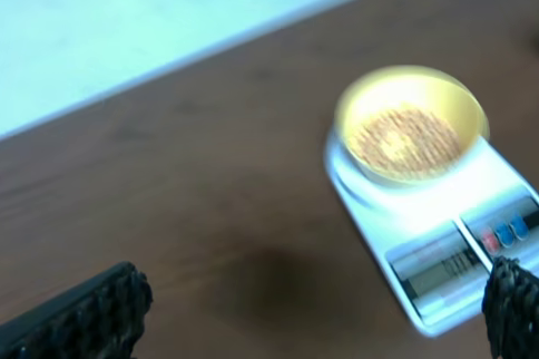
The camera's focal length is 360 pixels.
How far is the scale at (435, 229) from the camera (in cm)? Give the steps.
True size ~ 14.9 cm
Edges: (368, 245), (509, 165)
Apparent size = sqrt((509 - 368)**2 + (245 - 165)**2) = 162 px
Depth = focal length * true size / apparent size = 360 * 14.9 / 162 = 33.1 cm
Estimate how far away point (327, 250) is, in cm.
33.0
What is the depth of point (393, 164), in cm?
31.3
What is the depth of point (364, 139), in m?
0.332
